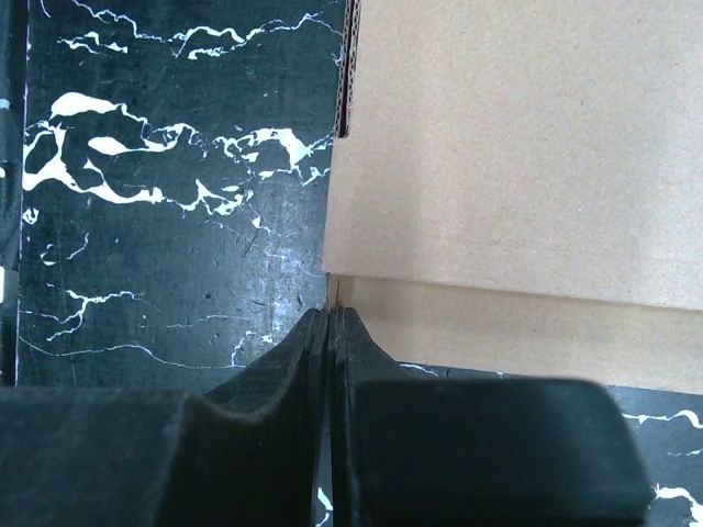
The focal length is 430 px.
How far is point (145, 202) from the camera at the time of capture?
0.544 ft

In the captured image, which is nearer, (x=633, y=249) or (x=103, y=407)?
(x=103, y=407)

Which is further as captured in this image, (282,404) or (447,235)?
(447,235)

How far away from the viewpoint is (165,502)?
3.4 centimetres

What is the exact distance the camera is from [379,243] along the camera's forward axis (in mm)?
153

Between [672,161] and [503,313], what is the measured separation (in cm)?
7.5

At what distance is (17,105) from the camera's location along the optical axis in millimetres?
168

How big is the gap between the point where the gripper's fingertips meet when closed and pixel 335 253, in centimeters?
2.3

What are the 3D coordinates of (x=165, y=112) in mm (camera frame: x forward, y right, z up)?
(163, -71, 59)

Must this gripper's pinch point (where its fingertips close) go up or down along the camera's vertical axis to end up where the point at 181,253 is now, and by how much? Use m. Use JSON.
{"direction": "up", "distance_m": 0.022}

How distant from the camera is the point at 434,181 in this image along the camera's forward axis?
151mm

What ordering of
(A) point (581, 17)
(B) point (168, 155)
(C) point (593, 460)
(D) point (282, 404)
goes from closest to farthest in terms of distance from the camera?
(C) point (593, 460)
(D) point (282, 404)
(A) point (581, 17)
(B) point (168, 155)

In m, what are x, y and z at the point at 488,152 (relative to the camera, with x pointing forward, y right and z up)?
(0.149, 0.047, 0.040)

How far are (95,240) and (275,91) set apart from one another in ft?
0.300

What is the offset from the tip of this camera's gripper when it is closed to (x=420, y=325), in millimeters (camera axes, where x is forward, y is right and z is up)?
(9, 33, -4)

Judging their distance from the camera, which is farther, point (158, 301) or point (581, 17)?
point (158, 301)

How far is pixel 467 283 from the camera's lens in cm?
15.3

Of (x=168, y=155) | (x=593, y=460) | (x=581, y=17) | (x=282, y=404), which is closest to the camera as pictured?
(x=593, y=460)

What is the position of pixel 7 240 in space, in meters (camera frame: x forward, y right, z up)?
(0.172, -0.139, 0.011)

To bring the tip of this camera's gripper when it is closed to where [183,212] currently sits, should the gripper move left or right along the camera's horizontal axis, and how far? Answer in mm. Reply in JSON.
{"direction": "left", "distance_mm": 56}

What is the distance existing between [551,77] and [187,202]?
5.42 inches

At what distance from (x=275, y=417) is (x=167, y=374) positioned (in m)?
0.124

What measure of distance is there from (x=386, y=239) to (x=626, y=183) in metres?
0.084

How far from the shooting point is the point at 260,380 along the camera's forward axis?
83 mm

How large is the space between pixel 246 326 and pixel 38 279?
0.287 ft

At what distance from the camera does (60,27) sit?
0.164 meters

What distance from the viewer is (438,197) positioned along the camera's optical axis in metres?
0.151
